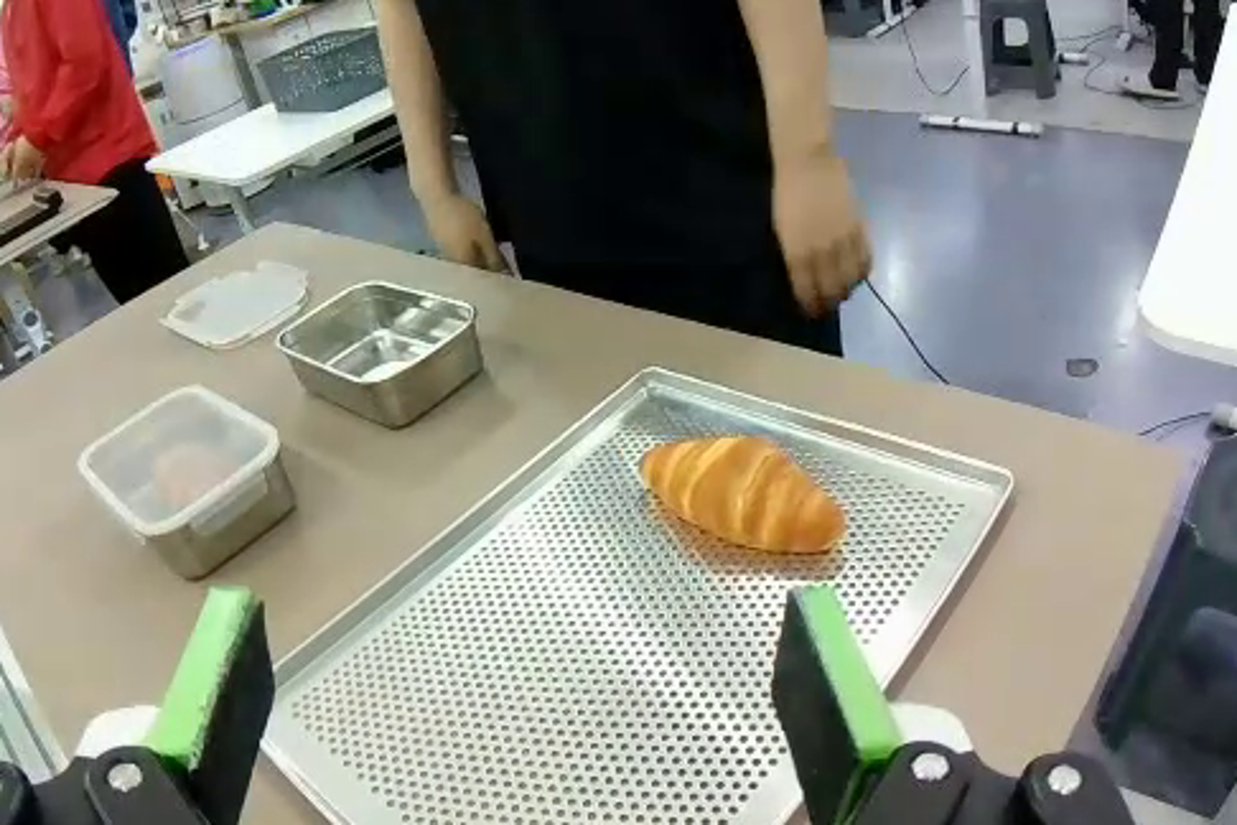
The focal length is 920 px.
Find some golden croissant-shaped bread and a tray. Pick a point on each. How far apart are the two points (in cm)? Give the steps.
Golden croissant-shaped bread: at (739, 487), depth ≈ 52.7 cm
Tray: at (530, 726), depth ≈ 46.9 cm
Gap in the image plane ≈ 17.4 cm
Depth gap = 52.7 - 46.9 = 5.8 cm
Distance = sqrt(gap in the image plane^2 + depth gap^2) = sqrt(17.4^2 + 5.8^2) = 18.3 cm
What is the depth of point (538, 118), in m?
0.862
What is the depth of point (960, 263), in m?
2.363
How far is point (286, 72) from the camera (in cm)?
190.2
